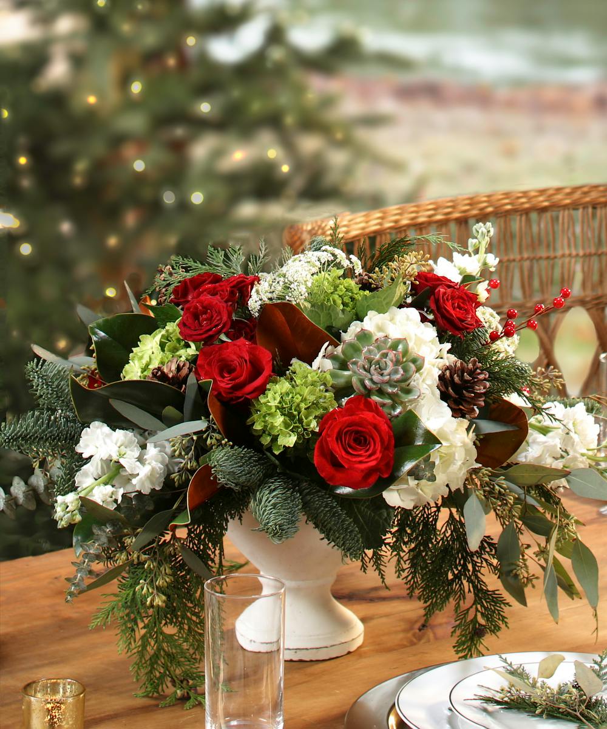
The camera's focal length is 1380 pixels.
What's the spatial distance between the white hydrangea located at [440, 458] and the cluster of red roses located at [217, 320]? Round it.
Answer: 1 foot
Estimate the camera's range to the white pedestal urn.
(1) 7 feet
(2) 5 feet
Answer: (2) 5 feet
Depth to the white hydrangea located at [440, 458], please.
(1) 5 feet
(2) 11 feet
(3) 17 feet
(4) 7 feet
Answer: (1) 5 feet
What is the distance between the camera and the trailing greenery located at [449, 573]?
(1) 5 feet
(2) 8 feet
Answer: (1) 5 feet
Distance from camera to the cluster of red roses located at [217, 320]: does it exceed 2.4 feet?
(1) No
(2) Yes
Answer: (2) Yes
Along the viewing direction, how far away is the glossy dark green leaf located at [124, 393]?
(1) 3 feet
(2) 5 feet
(3) 13 feet
(4) 8 feet
Answer: (2) 5 feet
What's the camera's distance to the point at [231, 457]?
(1) 4 feet
(2) 15 feet
(3) 8 feet
(4) 2 feet
Answer: (1) 4 feet
